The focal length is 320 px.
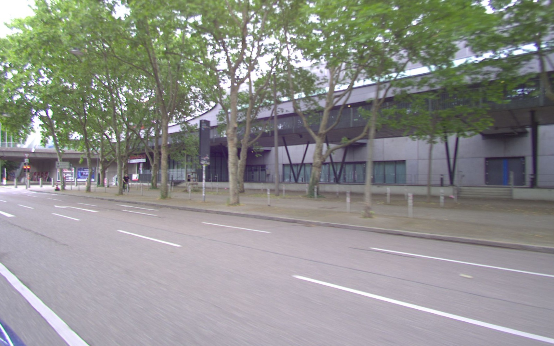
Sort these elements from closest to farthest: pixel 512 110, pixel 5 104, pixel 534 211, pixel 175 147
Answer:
pixel 534 211 < pixel 512 110 < pixel 5 104 < pixel 175 147

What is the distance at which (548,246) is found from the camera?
7.76 m

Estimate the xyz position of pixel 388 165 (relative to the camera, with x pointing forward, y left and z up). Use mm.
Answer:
(38062, -12780, 876)

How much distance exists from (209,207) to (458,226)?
10996 mm

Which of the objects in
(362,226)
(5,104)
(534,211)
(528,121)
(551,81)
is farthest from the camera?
(5,104)

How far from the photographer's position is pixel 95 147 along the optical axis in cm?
4790

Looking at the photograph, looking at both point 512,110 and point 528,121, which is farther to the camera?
point 528,121

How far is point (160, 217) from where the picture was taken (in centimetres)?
1224

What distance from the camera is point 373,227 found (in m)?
10.5

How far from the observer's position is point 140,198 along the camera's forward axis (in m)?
23.5

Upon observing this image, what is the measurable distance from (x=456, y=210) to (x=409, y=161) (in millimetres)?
22952

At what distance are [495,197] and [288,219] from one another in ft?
51.2

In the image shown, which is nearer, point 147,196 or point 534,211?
point 534,211

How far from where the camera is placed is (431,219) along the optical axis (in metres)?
12.0

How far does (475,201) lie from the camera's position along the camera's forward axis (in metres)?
18.8

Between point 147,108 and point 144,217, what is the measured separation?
93.7 feet

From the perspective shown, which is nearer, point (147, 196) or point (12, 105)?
point (147, 196)

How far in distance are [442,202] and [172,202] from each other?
1524 cm

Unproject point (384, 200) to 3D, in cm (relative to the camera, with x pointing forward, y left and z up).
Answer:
(1977, -643, -158)

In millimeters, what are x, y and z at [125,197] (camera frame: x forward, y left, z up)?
(24201, 11584, -1838)

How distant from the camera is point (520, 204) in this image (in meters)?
16.7

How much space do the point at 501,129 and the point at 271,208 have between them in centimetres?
2452

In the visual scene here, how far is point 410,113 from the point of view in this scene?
64.4 ft
